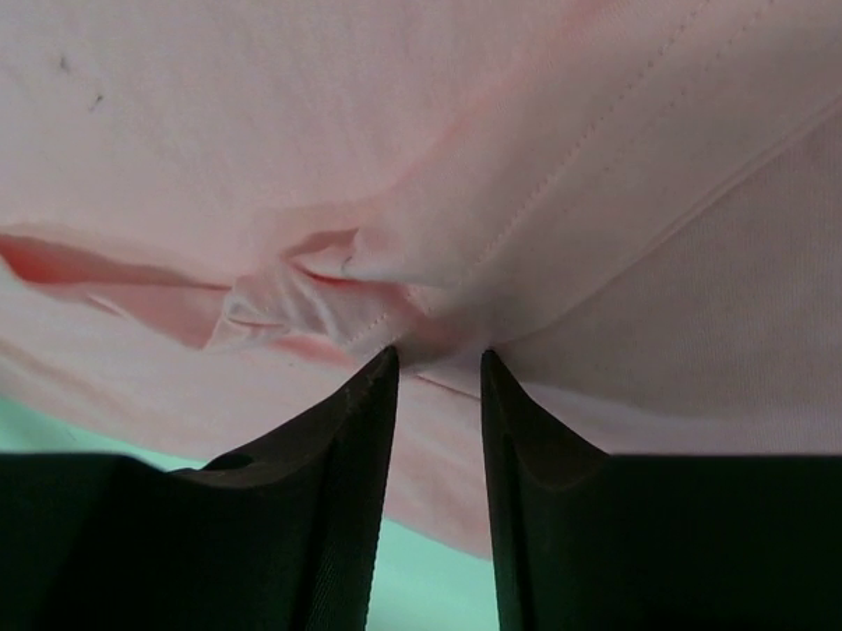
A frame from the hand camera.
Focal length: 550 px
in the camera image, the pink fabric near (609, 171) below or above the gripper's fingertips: Above.
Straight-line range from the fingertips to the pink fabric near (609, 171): 70 mm.
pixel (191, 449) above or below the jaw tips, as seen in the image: Below.
